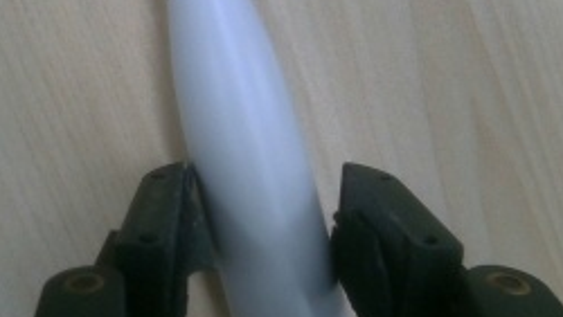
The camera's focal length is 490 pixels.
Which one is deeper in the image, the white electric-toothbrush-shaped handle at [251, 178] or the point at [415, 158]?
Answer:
The point at [415, 158] sits farther back.
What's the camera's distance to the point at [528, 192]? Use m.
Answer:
The depth is 0.142 m.
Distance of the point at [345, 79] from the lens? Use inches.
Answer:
It's about 4.9 in away.
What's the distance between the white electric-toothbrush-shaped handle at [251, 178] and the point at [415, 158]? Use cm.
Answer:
Looks like 5.9 cm.
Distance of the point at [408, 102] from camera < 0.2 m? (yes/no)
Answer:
yes
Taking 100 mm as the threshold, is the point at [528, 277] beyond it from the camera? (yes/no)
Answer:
no
